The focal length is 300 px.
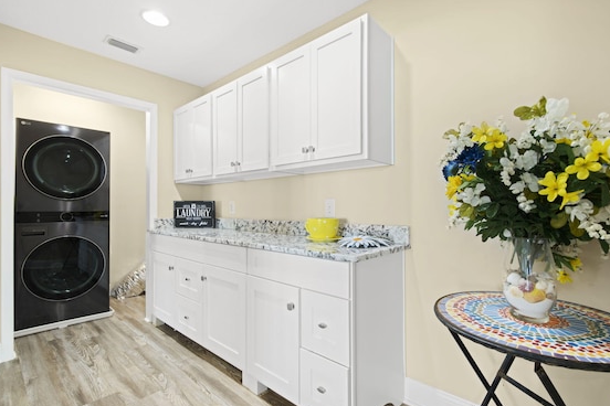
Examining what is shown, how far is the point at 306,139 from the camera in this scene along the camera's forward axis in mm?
1929

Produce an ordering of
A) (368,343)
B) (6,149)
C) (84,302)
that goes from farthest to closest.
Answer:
1. (84,302)
2. (6,149)
3. (368,343)

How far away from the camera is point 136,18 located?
7.36 feet

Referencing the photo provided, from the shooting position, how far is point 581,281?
1.21 metres

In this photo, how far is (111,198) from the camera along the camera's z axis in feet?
12.5

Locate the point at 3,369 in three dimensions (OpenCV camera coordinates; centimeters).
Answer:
(-206, 115, 217)

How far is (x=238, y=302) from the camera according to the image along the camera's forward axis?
1.93 m

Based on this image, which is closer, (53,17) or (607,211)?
(607,211)

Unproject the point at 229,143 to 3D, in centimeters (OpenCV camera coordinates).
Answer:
(-63, -49, 257)

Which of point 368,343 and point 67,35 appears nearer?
point 368,343

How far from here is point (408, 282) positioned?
1.72 metres

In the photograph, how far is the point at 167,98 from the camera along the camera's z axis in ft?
10.5

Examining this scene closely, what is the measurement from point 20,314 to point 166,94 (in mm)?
2369

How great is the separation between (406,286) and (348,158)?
823mm

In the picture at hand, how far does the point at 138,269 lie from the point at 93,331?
4.21ft

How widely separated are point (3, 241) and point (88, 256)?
0.81 m

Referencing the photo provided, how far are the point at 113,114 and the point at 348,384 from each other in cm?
399

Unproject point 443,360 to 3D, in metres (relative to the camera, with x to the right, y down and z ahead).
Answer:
(0.76, 0.86, 1.58)

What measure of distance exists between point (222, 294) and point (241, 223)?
3.03 ft

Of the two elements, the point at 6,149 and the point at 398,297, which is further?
the point at 6,149

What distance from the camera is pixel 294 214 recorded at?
2.39 m

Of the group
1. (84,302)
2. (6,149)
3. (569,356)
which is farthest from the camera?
(84,302)

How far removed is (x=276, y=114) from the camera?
7.00 ft
